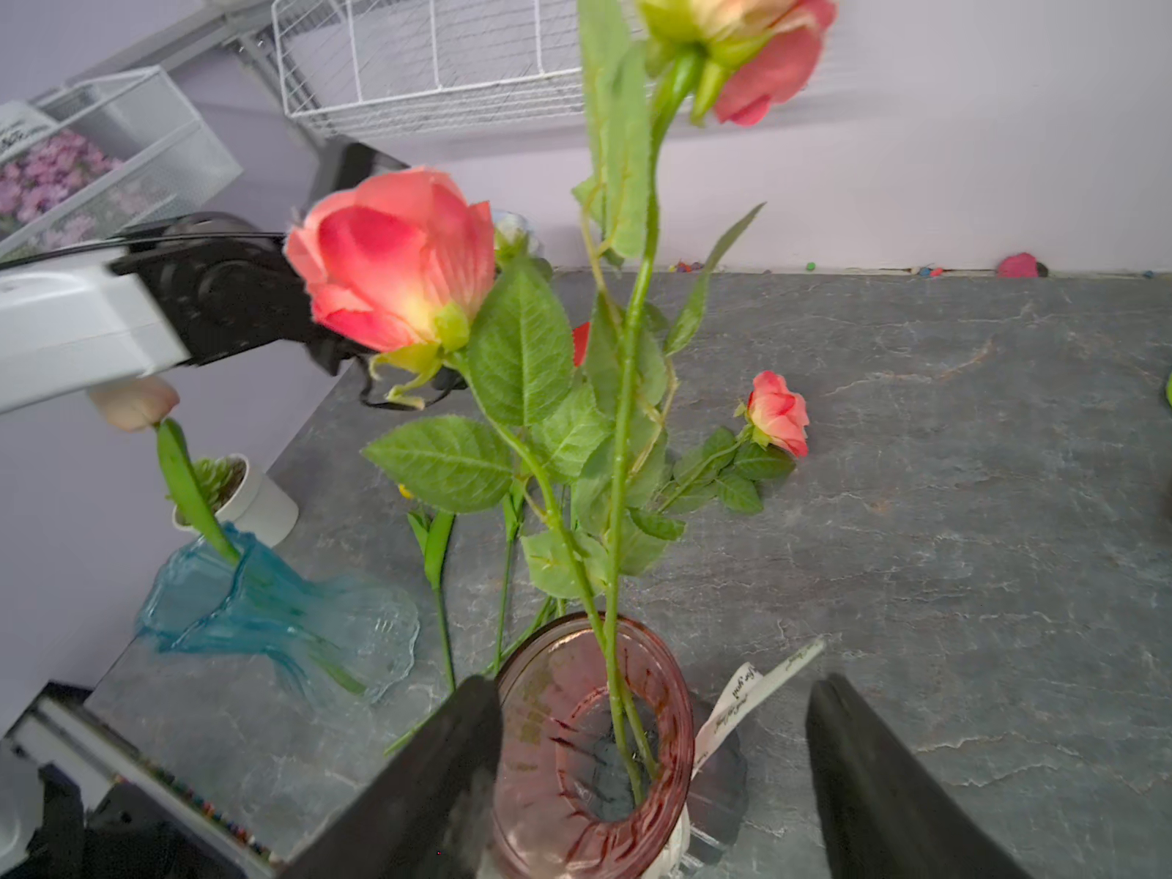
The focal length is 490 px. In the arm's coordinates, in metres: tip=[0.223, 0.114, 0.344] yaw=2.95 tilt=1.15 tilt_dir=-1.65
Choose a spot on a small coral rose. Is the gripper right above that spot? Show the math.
Small coral rose: pixel (779, 410)
Spot straight below the gripper: (765, 812)
Gap right in the image ≈ 0.057 m
Gap up in the image ≈ 0.295 m
Image right, in the arm's axes = (cos(yaw), sin(yaw)) = (cos(2.95), sin(2.95)) = (-0.982, 0.190)
Image up, in the arm's axes = (-sin(yaw), cos(yaw)) = (-0.190, -0.982)
Move = gap right × image right + gap up × image up = 0.057 × (-0.982, 0.190) + 0.295 × (-0.190, -0.982) = (-0.112, -0.279) m
Goal = tip + move = (0.223, 0.114) + (-0.112, -0.279) = (0.111, -0.165) m
Distance to move = √((-0.112)² + (-0.279)²) = 0.301 m
Lined up (within 0.02 m)? 0.301 ≥ 0.02, so no
